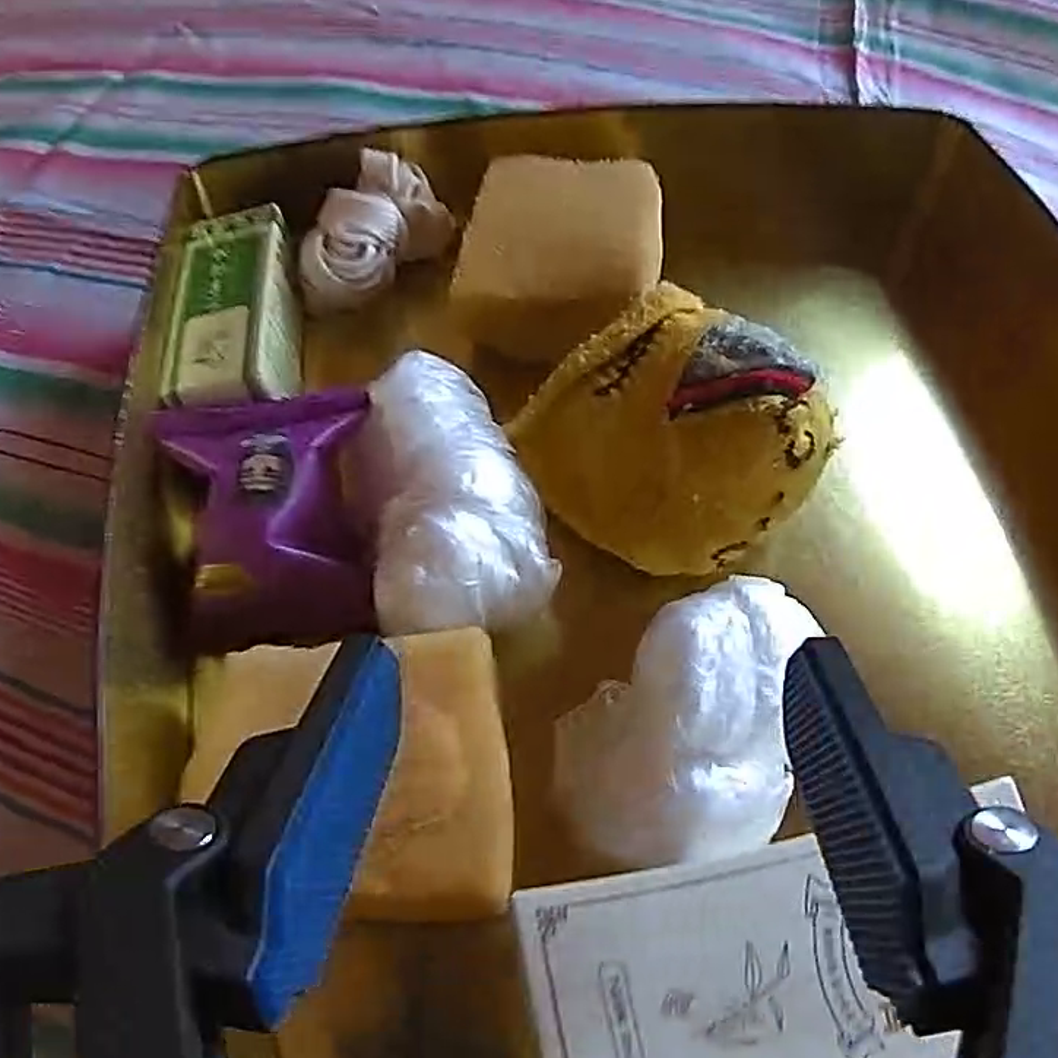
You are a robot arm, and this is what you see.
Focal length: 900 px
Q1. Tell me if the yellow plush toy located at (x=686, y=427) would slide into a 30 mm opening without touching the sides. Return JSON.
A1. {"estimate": false}

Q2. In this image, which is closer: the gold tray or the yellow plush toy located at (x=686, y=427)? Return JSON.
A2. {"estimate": "yellow plush toy"}

